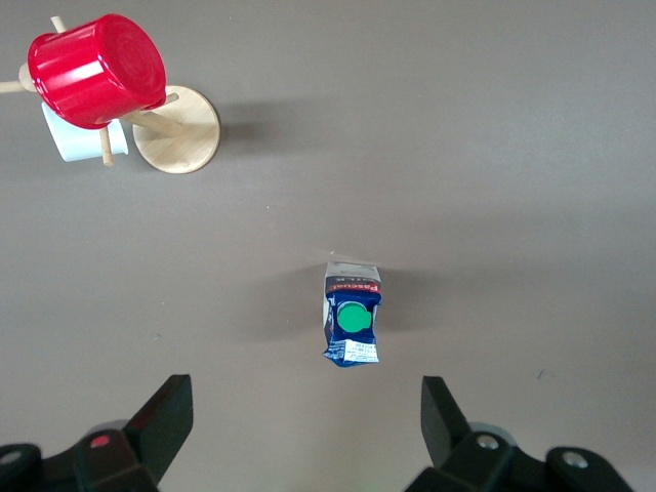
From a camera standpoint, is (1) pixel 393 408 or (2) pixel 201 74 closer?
(2) pixel 201 74

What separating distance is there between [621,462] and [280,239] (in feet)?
2.254

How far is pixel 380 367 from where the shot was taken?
0.644m

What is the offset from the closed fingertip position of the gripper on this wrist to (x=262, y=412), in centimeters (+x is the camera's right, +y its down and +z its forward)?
(-10.3, 20.8, 49.5)

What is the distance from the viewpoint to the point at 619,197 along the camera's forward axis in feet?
1.958

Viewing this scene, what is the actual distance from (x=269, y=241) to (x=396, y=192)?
0.207 m

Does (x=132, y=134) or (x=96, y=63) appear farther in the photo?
(x=132, y=134)

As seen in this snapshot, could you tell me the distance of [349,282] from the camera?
0.473 metres

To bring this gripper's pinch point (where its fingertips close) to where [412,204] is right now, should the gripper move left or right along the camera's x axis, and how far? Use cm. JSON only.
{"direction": "right", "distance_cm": 13.3}

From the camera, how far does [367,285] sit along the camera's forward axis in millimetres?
457

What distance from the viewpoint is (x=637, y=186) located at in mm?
594

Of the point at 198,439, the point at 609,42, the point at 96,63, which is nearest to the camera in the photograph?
the point at 96,63

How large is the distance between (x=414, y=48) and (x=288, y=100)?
0.195m

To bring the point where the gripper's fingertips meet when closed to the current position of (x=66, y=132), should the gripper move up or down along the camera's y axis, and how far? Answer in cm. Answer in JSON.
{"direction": "up", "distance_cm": 18.7}

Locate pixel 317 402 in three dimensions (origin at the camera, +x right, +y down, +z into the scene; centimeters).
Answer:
(-2.3, 25.1, 65.5)

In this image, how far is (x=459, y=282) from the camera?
0.619 metres

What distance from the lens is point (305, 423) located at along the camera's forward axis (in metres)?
0.662

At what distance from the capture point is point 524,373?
64.4cm

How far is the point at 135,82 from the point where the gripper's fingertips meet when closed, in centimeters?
28.0

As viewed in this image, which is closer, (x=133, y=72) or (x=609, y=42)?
(x=133, y=72)

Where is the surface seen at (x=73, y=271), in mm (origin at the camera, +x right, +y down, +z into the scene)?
(-406, 33, 620)

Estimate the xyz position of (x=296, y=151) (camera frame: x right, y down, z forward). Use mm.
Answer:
(-51, -147, 589)

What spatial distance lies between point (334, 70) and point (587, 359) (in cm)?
60.4

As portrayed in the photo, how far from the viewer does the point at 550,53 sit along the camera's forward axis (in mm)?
564

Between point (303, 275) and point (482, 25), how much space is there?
1.460 feet

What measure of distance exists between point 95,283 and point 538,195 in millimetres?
699

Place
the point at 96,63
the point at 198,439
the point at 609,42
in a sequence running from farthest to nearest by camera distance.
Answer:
the point at 198,439
the point at 609,42
the point at 96,63
